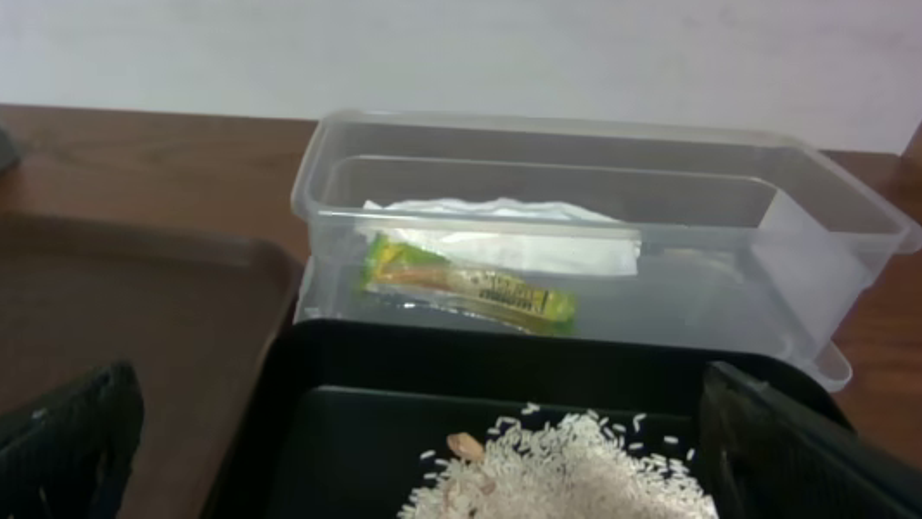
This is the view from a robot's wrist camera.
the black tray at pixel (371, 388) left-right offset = 2.2cm left.
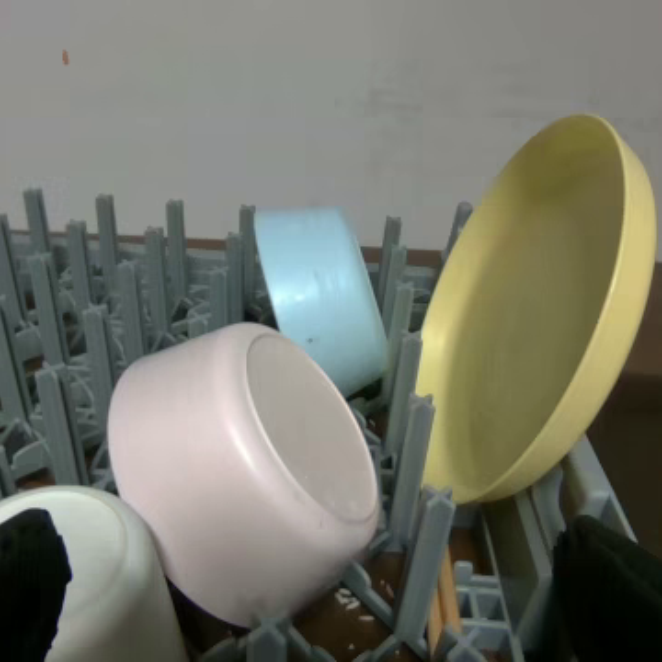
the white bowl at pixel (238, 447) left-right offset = 2.2cm left.
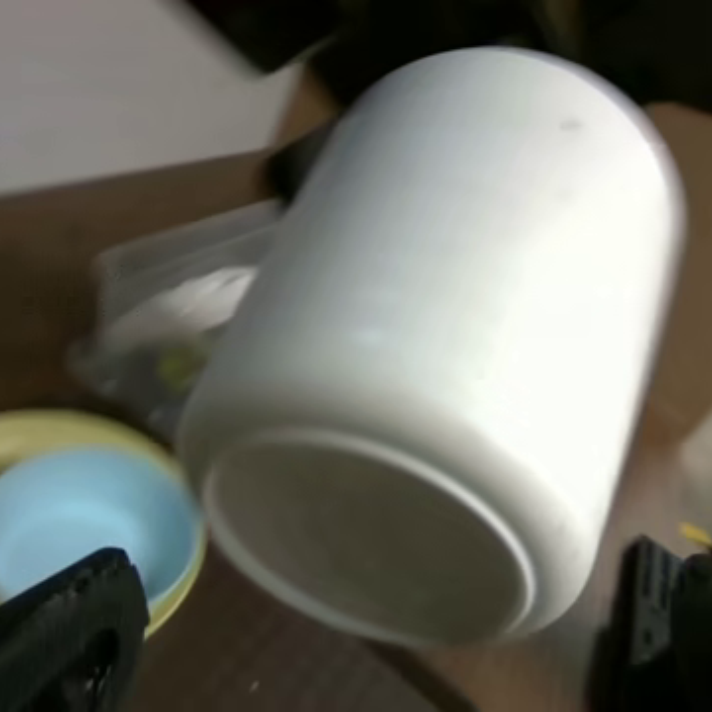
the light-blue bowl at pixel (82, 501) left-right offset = 21.2cm left.
